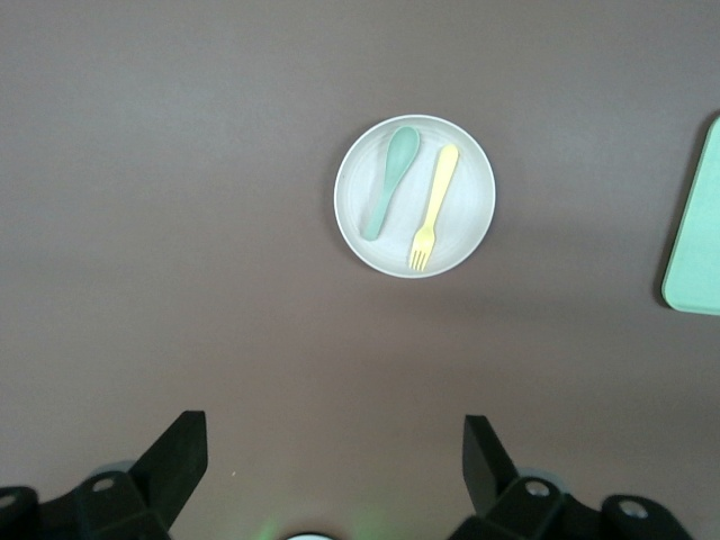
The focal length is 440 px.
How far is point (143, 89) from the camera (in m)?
0.525
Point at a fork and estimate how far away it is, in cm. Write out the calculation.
Pixel: (423, 242)
Opposite edges: (416, 269), (451, 144)
Apparent span = √((451 - 416)² + (269 - 144)²) = 130 px
Physical span ≈ 16.2 cm
Depth = focal length · physical span / apparent span = 440 · 16.2 / 130 = 54.8 cm
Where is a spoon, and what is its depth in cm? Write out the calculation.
Pixel: (403, 145)
Opposite edges: (372, 240), (410, 127)
Apparent span = √((410 - 372)² + (240 - 127)²) = 119 px
Physical span ≈ 14.6 cm
Depth = focal length · physical span / apparent span = 440 · 14.6 / 119 = 54.0 cm
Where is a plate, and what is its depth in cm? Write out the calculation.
Pixel: (468, 205)
Opposite edges: (414, 115), (414, 278)
Apparent span = 278 - 115 = 163 px
Physical span ≈ 20.3 cm
Depth = focal length · physical span / apparent span = 440 · 20.3 / 163 = 54.8 cm
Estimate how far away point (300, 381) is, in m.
0.620
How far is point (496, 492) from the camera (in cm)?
11.4
